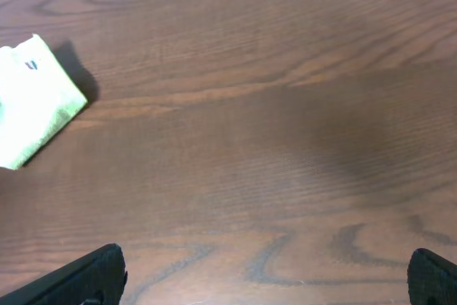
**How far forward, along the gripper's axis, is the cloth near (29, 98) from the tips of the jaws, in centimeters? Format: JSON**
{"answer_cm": 29.5}

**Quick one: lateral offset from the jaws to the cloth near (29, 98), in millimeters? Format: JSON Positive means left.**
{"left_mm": 299}

